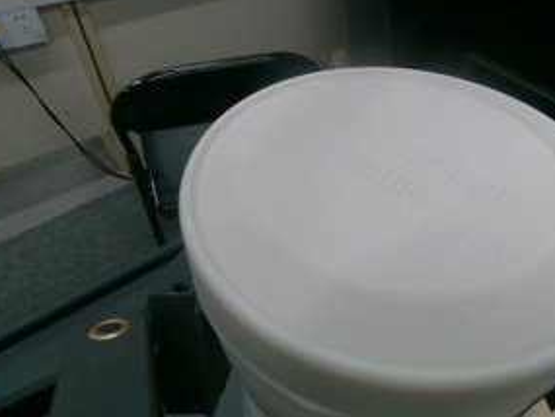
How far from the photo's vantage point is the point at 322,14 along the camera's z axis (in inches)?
66.91

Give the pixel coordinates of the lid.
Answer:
(406,221)

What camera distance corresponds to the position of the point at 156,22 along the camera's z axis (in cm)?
139.2

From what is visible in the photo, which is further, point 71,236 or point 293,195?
point 71,236

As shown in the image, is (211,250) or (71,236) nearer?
(211,250)

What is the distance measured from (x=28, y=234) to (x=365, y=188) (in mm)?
1635

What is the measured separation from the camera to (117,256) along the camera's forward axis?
1.403 meters

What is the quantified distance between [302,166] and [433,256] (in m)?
0.030

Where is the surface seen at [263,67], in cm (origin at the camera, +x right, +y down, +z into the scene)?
(-2.3, -25.8, 78.5)

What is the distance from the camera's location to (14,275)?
1366 mm

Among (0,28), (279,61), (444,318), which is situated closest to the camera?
(444,318)

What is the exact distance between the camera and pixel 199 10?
4.721ft

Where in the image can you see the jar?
(382, 414)

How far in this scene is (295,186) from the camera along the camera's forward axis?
7.8cm

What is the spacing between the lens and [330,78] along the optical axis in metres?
0.099

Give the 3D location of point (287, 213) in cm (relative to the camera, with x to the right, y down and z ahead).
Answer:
(0.2, 0.1, 7.4)

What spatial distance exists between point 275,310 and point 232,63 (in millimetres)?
758

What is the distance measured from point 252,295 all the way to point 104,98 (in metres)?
1.538

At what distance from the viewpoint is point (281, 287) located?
0.065m
